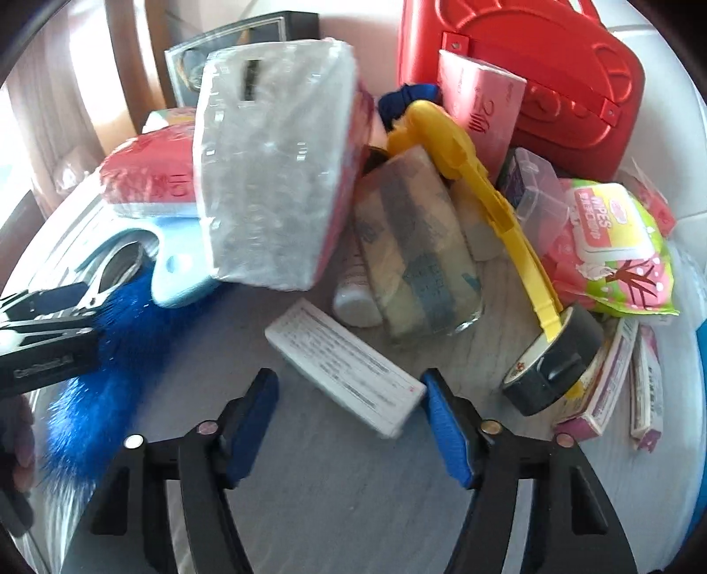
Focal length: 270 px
how far away is the surface at (398, 135) from the camera in this shot
=> 14.5 centimeters
Ranking the surface at (233, 224) and the white box at (349, 367) by distance from the camera, which comes out farther?
=> the white box at (349, 367)
farther from camera: the surface at (276, 228) than the surface at (482, 284)?
=> no
Is the surface at (389, 386) further back in the scene than the surface at (523, 146)?
=> no
How far off is the surface at (503, 368) from whoever took this picture?
=> 12.0 centimeters
